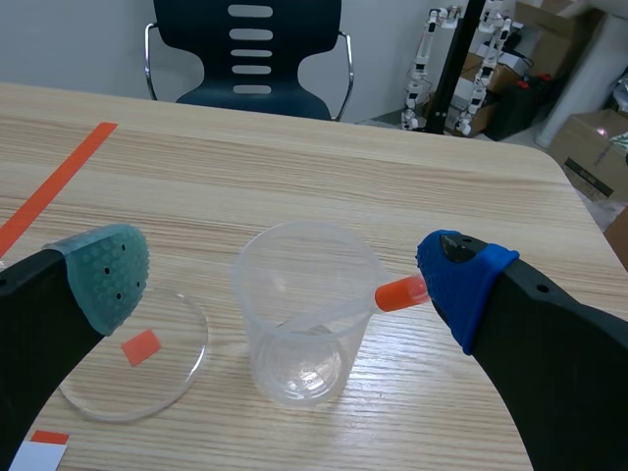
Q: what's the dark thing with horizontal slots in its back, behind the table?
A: a chair
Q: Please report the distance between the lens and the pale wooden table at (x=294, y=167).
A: It's about 0.415 m away.
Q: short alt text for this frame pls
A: Robot gripper at a clear plastic cup
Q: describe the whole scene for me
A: Two black gripper fingers with teal and blue rubbery covers reach in over a light wood-grain table. Between them is a clear plastic cup with an orange-ended clear tube leaning across it, and a clear round dish lies to the left. A dark chair stands behind the table, with cardboard boxes and other clutter at the back right.
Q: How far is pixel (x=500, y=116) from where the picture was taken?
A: Its depth is about 1.972 m.
